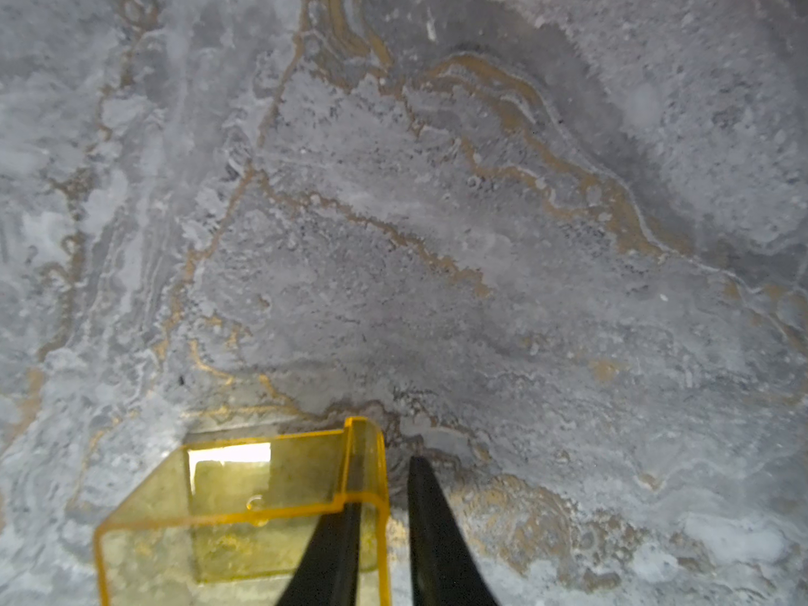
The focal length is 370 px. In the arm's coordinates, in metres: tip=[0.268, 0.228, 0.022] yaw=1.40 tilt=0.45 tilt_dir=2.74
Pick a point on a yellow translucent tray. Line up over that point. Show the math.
Yellow translucent tray: pixel (205, 539)
Going straight down, the gripper lands at: (392, 481)
Offset right in the image ≈ -0.052 m
Offset up in the image ≈ -0.021 m
Image right, in the arm's axes = (cos(yaw), sin(yaw)) = (cos(1.40), sin(1.40)) = (0.170, 0.985)
Image up, in the arm's axes = (-sin(yaw), cos(yaw)) = (-0.985, 0.170)
Move = offset right · image right + offset up · image up = -0.052 · (0.170, 0.985) + (-0.021) · (-0.985, 0.170) = (0.012, -0.055) m
New position = tip + move = (0.268, 0.228) + (0.012, -0.055) = (0.280, 0.173) m
Distance to move = √(0.012² + (-0.055)²) = 0.056 m
Lined up before the move (within 0.02 m)? 0.056 ≥ 0.02, so no
